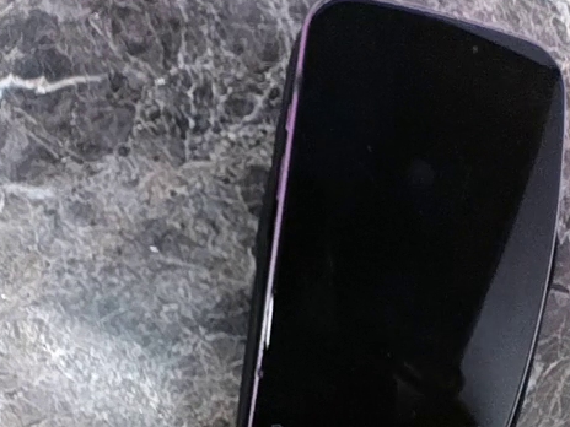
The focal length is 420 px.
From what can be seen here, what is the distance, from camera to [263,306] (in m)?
0.093

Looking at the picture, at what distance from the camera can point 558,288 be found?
0.109 m

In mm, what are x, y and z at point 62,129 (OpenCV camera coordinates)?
(-63, -25, 107)

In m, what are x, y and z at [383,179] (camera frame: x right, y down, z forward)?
(0.022, -0.008, 0.093)

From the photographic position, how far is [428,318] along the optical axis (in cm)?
9.4

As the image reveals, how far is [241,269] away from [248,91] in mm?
47

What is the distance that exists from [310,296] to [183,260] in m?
0.035

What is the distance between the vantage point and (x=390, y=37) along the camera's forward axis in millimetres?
93

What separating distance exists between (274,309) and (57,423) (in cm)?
7.8

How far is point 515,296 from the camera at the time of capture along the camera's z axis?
94mm

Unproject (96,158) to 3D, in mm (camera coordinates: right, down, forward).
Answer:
(-51, -15, 107)

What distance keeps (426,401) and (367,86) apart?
3.05 inches

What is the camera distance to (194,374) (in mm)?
104

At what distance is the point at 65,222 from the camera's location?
0.105m

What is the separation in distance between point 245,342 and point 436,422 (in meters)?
0.055

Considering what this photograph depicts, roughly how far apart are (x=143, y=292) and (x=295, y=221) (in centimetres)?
4.6

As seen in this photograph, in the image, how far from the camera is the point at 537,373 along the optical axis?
108 mm

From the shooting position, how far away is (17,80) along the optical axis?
0.352ft
